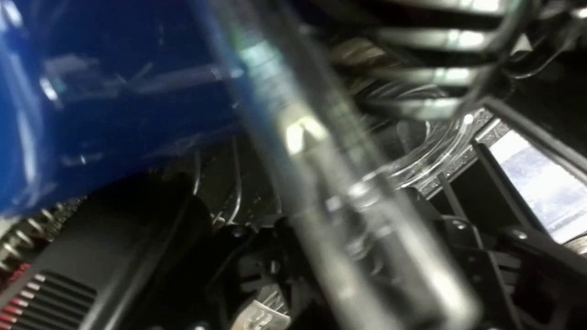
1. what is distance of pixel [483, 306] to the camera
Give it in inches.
3.0 inches.
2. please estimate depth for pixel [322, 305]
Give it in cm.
7.9 centimeters.
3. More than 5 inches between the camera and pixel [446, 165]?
Yes.
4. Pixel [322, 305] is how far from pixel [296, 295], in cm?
2.0 centimeters.
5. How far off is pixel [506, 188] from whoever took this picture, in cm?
16.8 centimeters.
